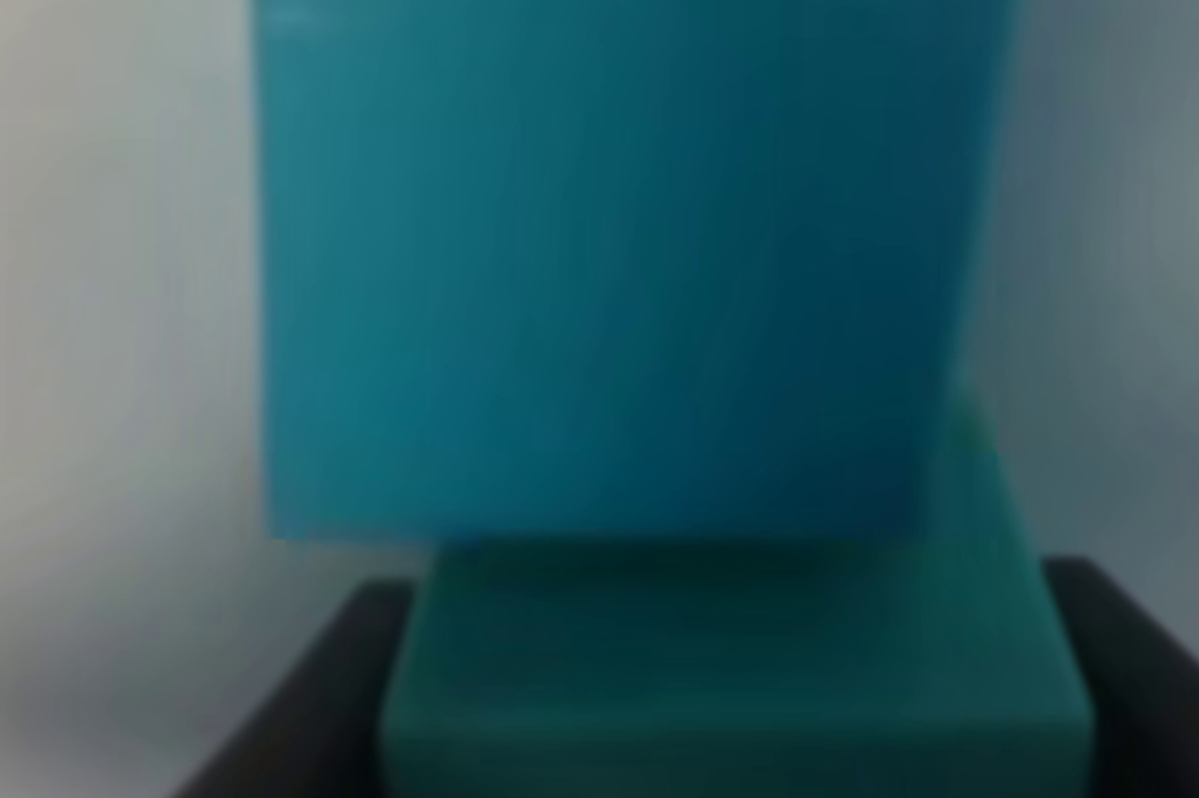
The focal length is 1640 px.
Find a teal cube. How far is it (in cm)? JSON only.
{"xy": [734, 718], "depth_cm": 10.6}
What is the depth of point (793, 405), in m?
0.101
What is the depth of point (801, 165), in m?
0.095
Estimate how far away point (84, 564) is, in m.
0.140
